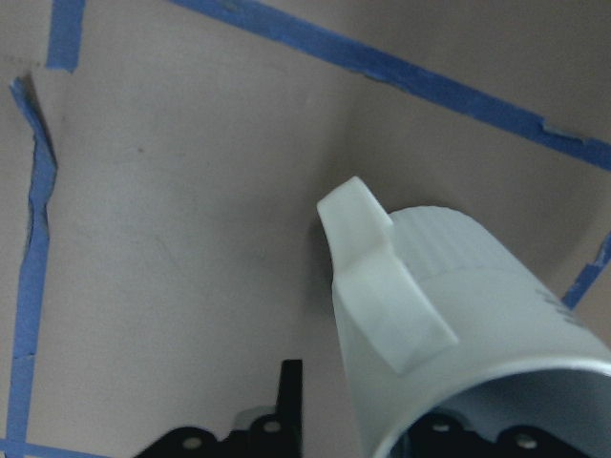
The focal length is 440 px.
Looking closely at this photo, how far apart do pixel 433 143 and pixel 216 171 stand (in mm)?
86

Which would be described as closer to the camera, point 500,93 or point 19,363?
point 500,93

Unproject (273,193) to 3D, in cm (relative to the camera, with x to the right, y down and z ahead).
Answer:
(-1.4, -1.5, 17.9)

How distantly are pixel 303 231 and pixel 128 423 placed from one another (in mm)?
142

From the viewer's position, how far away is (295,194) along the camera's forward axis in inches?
7.09

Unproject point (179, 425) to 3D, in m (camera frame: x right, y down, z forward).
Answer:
(-0.068, 0.103, 0.234)

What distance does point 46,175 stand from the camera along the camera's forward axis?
16.9cm

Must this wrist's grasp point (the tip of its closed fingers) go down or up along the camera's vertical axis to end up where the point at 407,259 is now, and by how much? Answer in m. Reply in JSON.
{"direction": "up", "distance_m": 0.048}

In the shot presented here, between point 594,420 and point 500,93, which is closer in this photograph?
point 594,420

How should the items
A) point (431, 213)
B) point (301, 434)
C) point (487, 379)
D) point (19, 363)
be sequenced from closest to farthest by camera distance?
point (487, 379) → point (301, 434) → point (431, 213) → point (19, 363)

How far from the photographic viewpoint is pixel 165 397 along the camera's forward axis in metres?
0.225

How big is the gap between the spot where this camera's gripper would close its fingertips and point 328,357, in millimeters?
61

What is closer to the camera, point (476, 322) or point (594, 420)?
point (476, 322)

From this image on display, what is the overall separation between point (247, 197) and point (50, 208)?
0.078m

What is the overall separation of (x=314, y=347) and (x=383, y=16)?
0.487ft

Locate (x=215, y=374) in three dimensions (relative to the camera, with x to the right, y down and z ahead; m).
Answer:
(-0.046, 0.072, 0.221)

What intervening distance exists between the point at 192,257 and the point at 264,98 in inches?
2.91

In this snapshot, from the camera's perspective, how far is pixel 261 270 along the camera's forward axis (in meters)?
0.195

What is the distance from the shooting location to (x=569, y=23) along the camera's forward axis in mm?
158

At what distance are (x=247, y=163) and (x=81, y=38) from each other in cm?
7.0

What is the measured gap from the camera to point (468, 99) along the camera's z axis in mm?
168

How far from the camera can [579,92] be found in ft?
0.557

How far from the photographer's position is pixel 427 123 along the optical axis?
6.73 inches

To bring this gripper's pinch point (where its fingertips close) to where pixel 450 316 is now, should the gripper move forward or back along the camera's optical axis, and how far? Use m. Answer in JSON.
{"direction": "back", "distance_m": 0.042}

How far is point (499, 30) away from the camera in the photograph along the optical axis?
15.7cm

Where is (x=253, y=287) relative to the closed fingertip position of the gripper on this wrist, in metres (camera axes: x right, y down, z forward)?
(-0.037, -0.032, 0.039)

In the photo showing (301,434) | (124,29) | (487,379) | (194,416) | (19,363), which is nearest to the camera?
(487,379)
